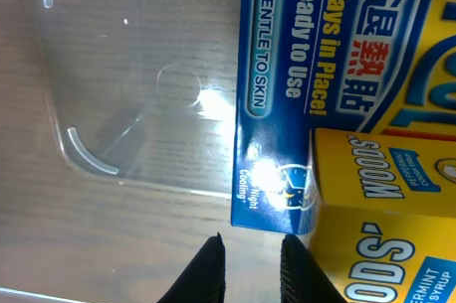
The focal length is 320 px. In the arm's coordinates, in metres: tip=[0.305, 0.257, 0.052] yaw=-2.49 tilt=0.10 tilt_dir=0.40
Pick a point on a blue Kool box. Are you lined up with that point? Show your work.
Blue Kool box: at (337, 75)
Going straight down, the gripper lands at: (261, 200)
Error right in the image ≈ 0.023 m
Error up in the image ≈ 0.050 m
Image right, in the arm's axes = (cos(yaw), sin(yaw)) = (cos(-2.49), sin(-2.49)) = (-0.795, -0.606)
Image up, in the arm's axes = (-sin(yaw), cos(yaw)) = (0.606, -0.795)
Move = error right * image right + error up * image up = 0.023 * (-0.795, -0.606) + 0.050 * (0.606, -0.795) = (0.012, -0.054) m
Goal = tip + move = (0.305, 0.257) + (0.012, -0.054) = (0.317, 0.203) m
Length of the move = sqrt(0.012^2 + (-0.054)^2) = 0.055 m
Lined up (within 0.02 m)? 0.055 >= 0.02, so no
